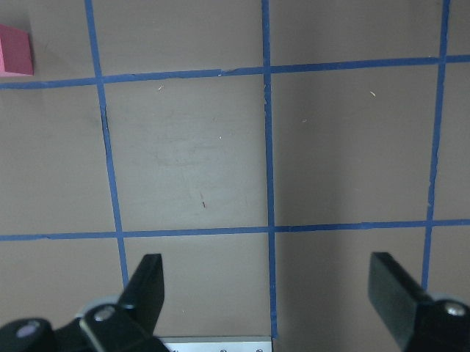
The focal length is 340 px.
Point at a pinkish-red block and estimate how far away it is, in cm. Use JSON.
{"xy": [15, 50], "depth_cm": 45.6}
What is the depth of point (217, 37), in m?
0.472
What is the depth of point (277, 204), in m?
0.525
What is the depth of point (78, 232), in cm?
54.7
